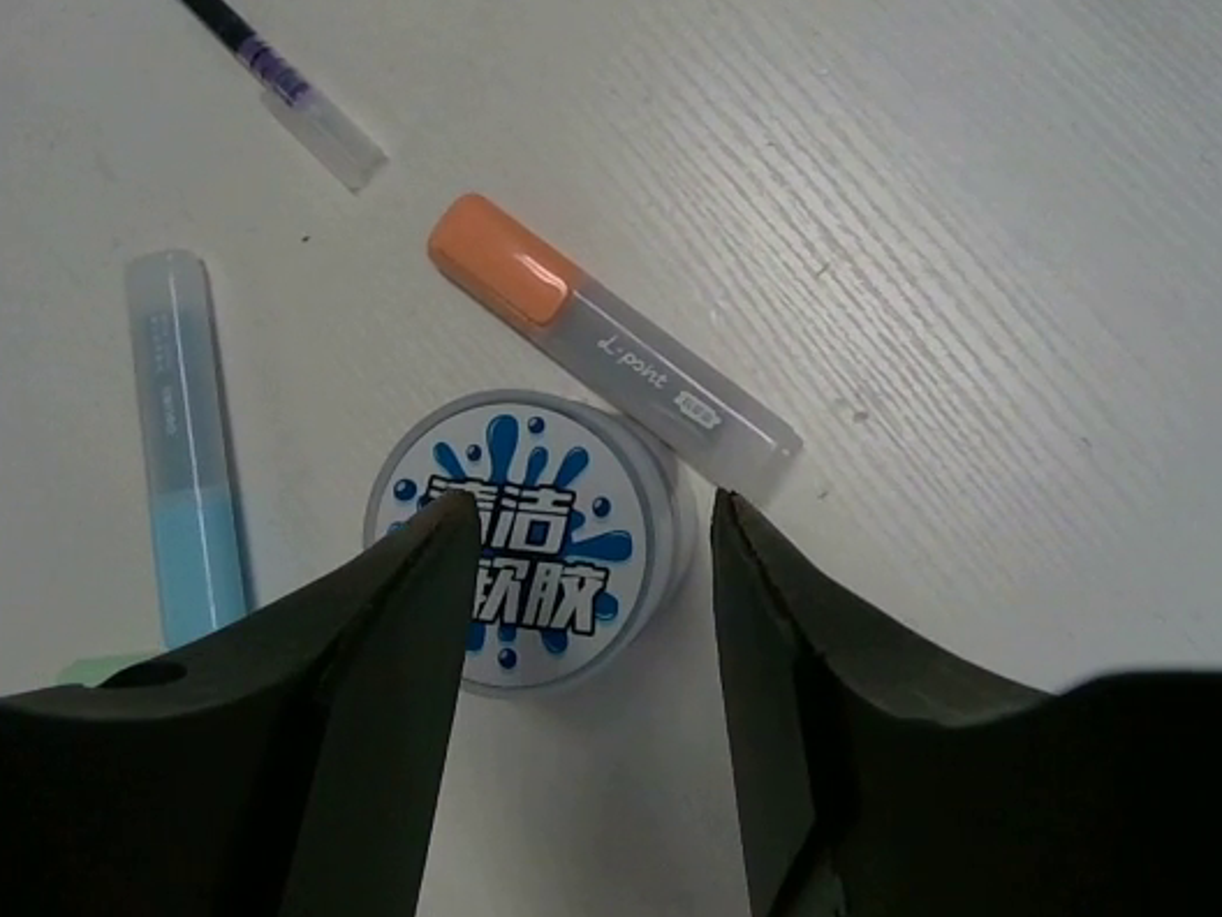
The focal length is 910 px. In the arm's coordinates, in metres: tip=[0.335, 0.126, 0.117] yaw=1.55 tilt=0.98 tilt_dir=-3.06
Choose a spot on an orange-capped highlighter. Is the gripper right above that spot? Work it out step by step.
Orange-capped highlighter: at (577, 320)
Going straight down, the gripper lands at: (627, 511)
Error right in the image ≈ -0.023 m
Error up in the image ≈ 0.050 m
Image right, in the arm's axes = (cos(yaw), sin(yaw)) = (cos(1.55), sin(1.55)) = (0.021, 1.000)
Image up, in the arm's axes = (-sin(yaw), cos(yaw)) = (-1.000, 0.021)
Move = error right × image right + error up × image up = -0.023 × (0.021, 1.000) + 0.050 × (-1.000, 0.021) = (-0.050, -0.022) m
Goal = tip + move = (0.335, 0.126) + (-0.050, -0.022) = (0.285, 0.104) m
Length of the move = √((-0.050)² + (-0.022)²) = 0.055 m
Lined up (within 0.02 m)? 0.055 ≥ 0.02, so no
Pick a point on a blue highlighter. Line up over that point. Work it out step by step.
Blue highlighter: at (193, 503)
Going straight down, the gripper lands at: (627, 511)
Error right in the image ≈ -0.135 m
Error up in the image ≈ -0.001 m
Image right, in the arm's axes = (cos(yaw), sin(yaw)) = (cos(1.55), sin(1.55)) = (0.021, 1.000)
Image up, in the arm's axes = (-sin(yaw), cos(yaw)) = (-1.000, 0.021)
Move = error right × image right + error up × image up = -0.135 × (0.021, 1.000) + (-0.001) × (-1.000, 0.021) = (-0.002, -0.135) m
Goal = tip + move = (0.335, 0.126) + (-0.002, -0.135) = (0.333, -0.009) m
Length of the move = √((-0.002)² + (-0.135)²) = 0.135 m
Lined up to begin with (within 0.02 m)? 0.135 ≥ 0.02, so no
